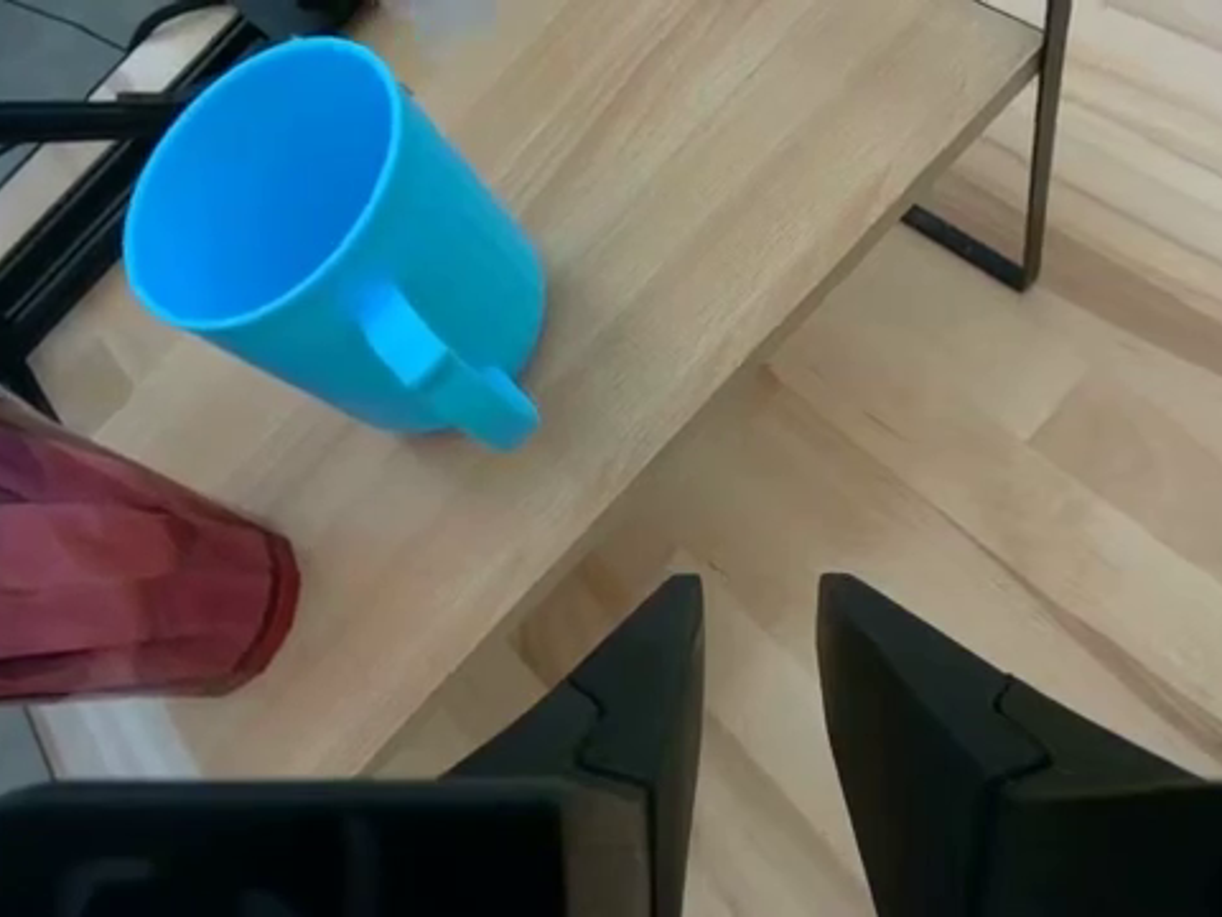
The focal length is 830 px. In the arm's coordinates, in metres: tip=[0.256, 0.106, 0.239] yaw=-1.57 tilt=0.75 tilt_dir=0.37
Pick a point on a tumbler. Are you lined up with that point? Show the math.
Tumbler: pixel (64, 599)
Going straight down, the gripper lands at: (924, 700)
Error right in the picture ~ -0.194 m
Error up in the picture ~ 0.016 m
Picture right, in the arm's axes = (cos(yaw), sin(yaw)) = (cos(-1.57), sin(-1.57)) = (0.001, -1.000)
Picture up, in the arm's axes = (-sin(yaw), cos(yaw)) = (1.000, 0.001)
Move = error right * picture right + error up * picture up = -0.194 * (0.001, -1.000) + 0.016 * (1.000, 0.001) = (0.016, 0.194) m
New position = tip + move = (0.256, 0.106) + (0.016, 0.194) = (0.272, 0.300) m
Distance to move = sqrt(0.016**2 + 0.194**2) = 0.195 m
Lined up (within 0.02 m)? 0.195 >= 0.02, so no
